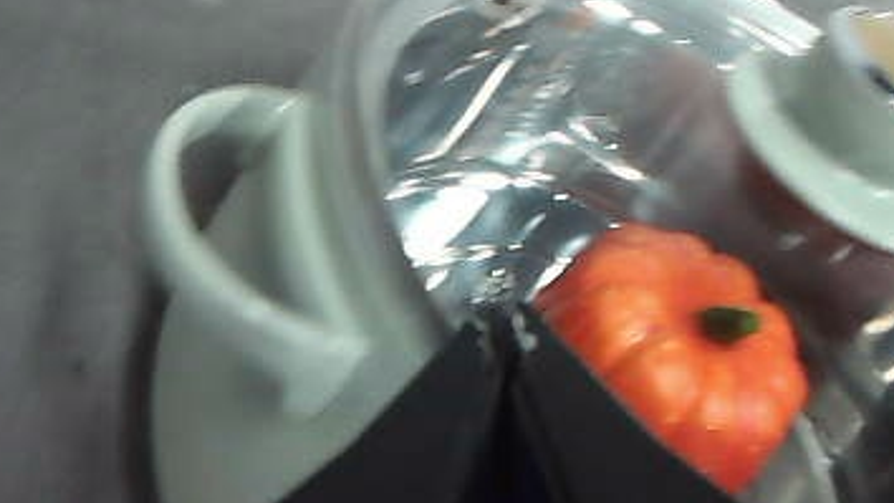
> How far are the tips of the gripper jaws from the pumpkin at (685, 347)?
roughly 0.184 metres
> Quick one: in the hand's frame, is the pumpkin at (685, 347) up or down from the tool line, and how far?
0.095 metres down
